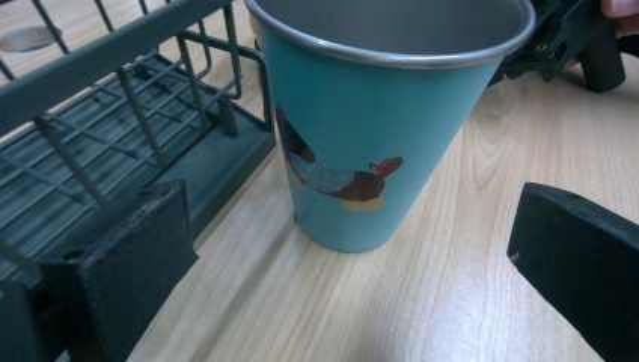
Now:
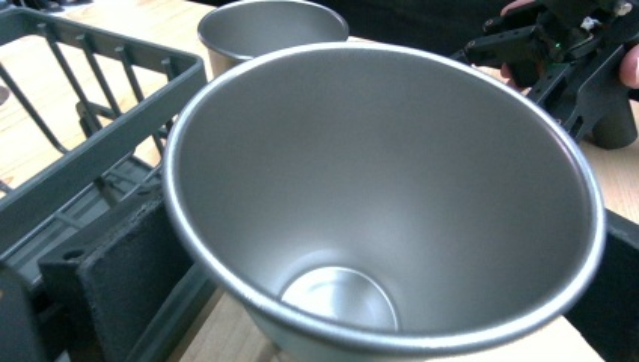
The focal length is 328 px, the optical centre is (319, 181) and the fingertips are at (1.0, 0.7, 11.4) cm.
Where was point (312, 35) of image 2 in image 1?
out of view
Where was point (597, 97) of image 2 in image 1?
[580, 26]
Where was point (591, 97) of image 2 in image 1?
[574, 25]
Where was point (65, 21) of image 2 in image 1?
out of view
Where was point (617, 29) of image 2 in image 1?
out of view
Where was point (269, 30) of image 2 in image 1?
out of view
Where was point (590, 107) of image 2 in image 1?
[573, 35]
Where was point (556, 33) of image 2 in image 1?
out of view
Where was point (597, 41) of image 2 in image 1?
out of view
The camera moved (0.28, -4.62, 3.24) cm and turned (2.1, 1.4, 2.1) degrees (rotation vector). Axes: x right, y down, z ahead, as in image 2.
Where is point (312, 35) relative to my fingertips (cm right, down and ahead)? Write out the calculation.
Same point in image 1: out of view, so can't triangulate
Depth by eye ≈ 20.1 cm
Right of the camera = (x − centre x) × depth ÷ focal length = (312 − 319) × 20.1 ÷ 328 = -0.4 cm
Down from the camera = (y − centre y) × depth ÷ focal length = (35 − 181) × 20.1 ÷ 328 = -8.9 cm
Offset = (right, down, depth) − fingertips = (-0.4, -8.9, 20.1) − (1.0, 0.7, 11.4) = (-1.4, -9.6, 8.7) cm
Between the fingers? no
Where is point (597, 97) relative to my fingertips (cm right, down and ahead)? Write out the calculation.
Same point in image 1: (580, 26)
Lens distortion: small
Without the rotation = (580, 26) rotated by (-2.1, -1.4, -2.1) degrees = (558, 34)
Shift in y = 34 − 97 = -63 px
Pixels from centre = 34 − 181 = -147 px
Depth = (focal length × move down − pixels from centre × move ahead) ÷ shift = (328 × (-4.62) − (-147) × 3.24) ÷ (-63) = (-1515.36 − (-476.28)) ÷ (-63) = -1039.08 ÷ (-63) = 16.5 cm
Right of the camera = (x − centre x) × depth ÷ focal length = (597 − 319) × 16.5 ÷ 328 = 14.0 cm
Down from the camera = (y − centre y) × depth ÷ focal length = (97 − 181) × 16.5 ÷ 328 = -4.2 cm
Offset = (right, down, depth) − fingertips = (14.0, -4.2, 16.5) − (1.0, 0.7, 11.4) = (13.0, -4.9, 5.1) cm
Between the fingers? no
